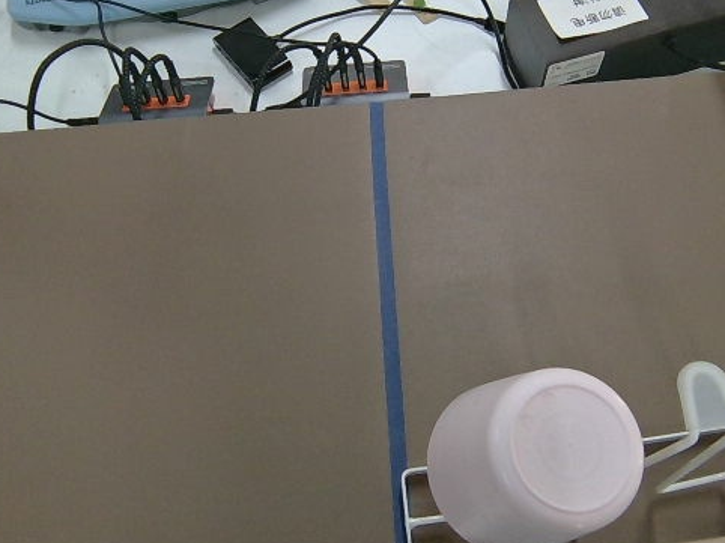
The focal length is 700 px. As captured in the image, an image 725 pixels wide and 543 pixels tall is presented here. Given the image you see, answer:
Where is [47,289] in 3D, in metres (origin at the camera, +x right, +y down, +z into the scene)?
(-0.205, 0.012, 0.463)

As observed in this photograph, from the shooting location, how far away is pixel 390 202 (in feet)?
1.54

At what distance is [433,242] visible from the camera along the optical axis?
0.46 metres

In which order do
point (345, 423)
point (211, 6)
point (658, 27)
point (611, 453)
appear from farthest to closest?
point (211, 6), point (658, 27), point (345, 423), point (611, 453)

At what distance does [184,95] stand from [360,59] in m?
0.16

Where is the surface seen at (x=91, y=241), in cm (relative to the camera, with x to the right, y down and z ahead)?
(-18.2, -2.0, 47.5)

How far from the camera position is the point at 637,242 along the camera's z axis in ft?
1.46

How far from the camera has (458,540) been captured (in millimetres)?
380

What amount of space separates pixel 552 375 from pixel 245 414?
0.22 meters

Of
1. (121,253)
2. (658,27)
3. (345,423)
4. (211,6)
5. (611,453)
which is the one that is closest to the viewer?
(611,453)

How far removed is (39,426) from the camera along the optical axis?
0.42m

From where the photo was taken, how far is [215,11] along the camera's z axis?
677mm

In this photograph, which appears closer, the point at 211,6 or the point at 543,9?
the point at 543,9

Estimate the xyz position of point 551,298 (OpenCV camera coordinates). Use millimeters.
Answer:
(119, 17, 435)

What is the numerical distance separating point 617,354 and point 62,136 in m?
0.41

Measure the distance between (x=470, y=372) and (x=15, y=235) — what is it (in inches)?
12.51

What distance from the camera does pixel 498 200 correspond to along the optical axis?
0.47 metres

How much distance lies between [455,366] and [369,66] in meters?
0.32

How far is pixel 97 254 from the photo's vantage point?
47.0 cm

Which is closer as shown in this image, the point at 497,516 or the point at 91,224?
the point at 497,516

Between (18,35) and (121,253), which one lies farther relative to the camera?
(18,35)

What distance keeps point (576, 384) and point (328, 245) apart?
0.24m

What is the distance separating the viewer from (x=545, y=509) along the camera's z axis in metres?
0.24
